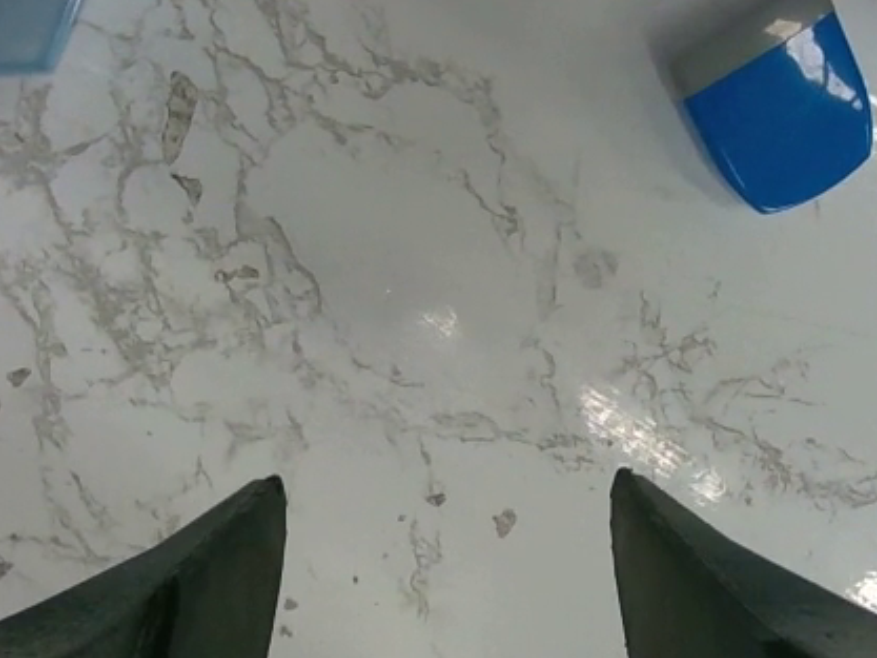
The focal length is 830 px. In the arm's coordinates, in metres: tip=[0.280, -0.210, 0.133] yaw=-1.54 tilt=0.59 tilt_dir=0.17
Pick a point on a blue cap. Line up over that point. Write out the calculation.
Blue cap: at (770, 89)
Spot straight below the gripper: (485, 338)
Error right in the picture ≈ 0.076 m
Error up in the picture ≈ 0.074 m
Picture right, in the arm's axes = (cos(yaw), sin(yaw)) = (cos(-1.54), sin(-1.54)) = (0.031, -1.000)
Picture up, in the arm's axes = (-sin(yaw), cos(yaw)) = (1.000, 0.031)
Move = error right × picture right + error up × picture up = 0.076 × (0.031, -1.000) + 0.074 × (1.000, 0.031) = (0.076, -0.074) m
Target = tip + move = (0.280, -0.210) + (0.076, -0.074) = (0.356, -0.284) m
Length of the move = √(0.076² + (-0.074)²) = 0.106 m
Already lined up (within 0.02 m)? 0.106 ≥ 0.02, so no
